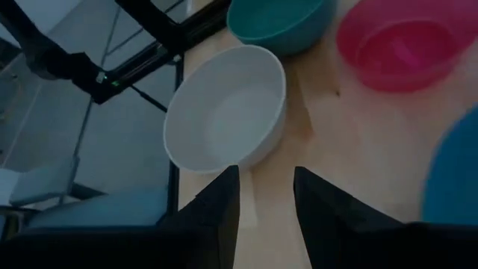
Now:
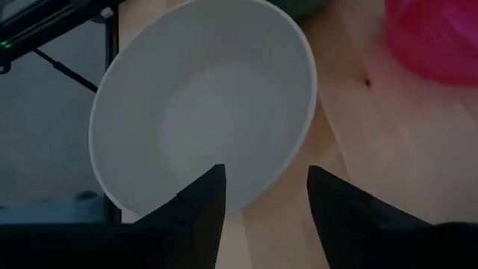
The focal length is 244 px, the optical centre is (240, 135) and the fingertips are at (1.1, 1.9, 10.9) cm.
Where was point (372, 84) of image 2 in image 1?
[340, 94]
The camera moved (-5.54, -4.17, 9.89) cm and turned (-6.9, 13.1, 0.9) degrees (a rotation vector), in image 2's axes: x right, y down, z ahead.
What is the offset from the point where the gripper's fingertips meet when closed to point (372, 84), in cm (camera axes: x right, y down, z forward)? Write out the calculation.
In image 1: (340, 94)
Lens distortion: small
With the camera's turn undone = (340, 94) rotated by (6.9, -13.1, -0.9) degrees = (280, 65)
Shift in x = 280 - 372 = -92 px
Pixels from centre = 280 - 240 = 40 px
Depth = (focal length * move right - pixels from centre * move ahead) / shift = (244 * (-5.54) - 40 * 9.89) / (-92) = (-1351.76 - 395.6) / (-92) = -1747.36 / (-92) = 19.0 cm
Right of the camera ~ 10.4 cm
Down from the camera ~ -4.1 cm
Offset = (right, down, depth) - fingertips = (10.4, -4.1, 19.0) - (1.1, 1.9, 10.9) = (9.3, -6.0, 8.1) cm
Would the fingertips close on that exact spot? no
